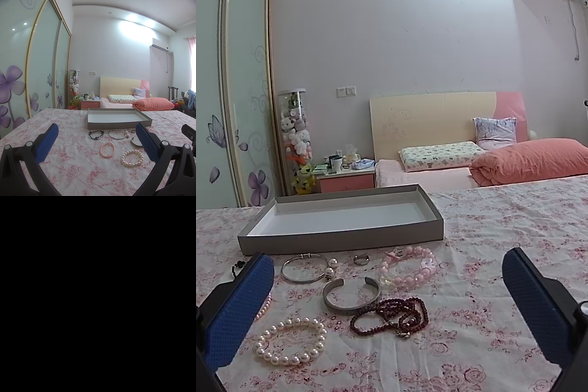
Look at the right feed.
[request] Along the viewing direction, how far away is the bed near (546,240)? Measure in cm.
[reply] 36.0 cm
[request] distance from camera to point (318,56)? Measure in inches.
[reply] 84.2 in
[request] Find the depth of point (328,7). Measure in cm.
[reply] 200.7 cm
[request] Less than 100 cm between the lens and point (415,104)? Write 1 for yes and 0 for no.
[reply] 0
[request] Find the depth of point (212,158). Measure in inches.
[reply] 51.5 in
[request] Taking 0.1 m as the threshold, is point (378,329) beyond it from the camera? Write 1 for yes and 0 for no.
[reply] 1
